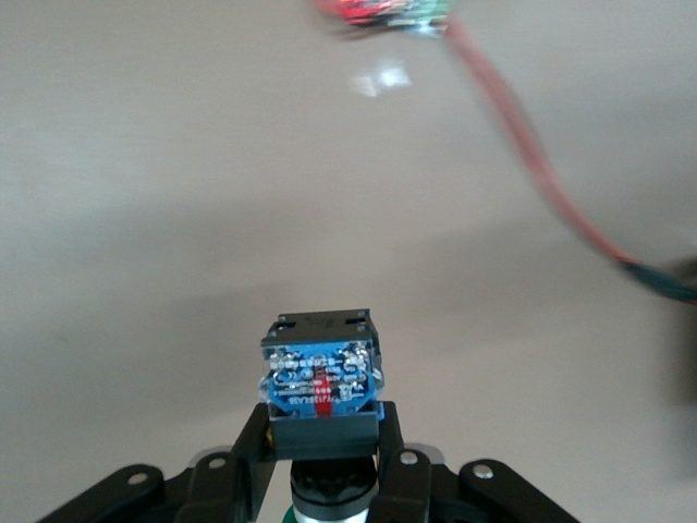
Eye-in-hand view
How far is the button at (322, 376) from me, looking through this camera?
Approximately 13cm.

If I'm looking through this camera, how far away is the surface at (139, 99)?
23cm.

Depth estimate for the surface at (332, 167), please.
Its depth is about 25cm.

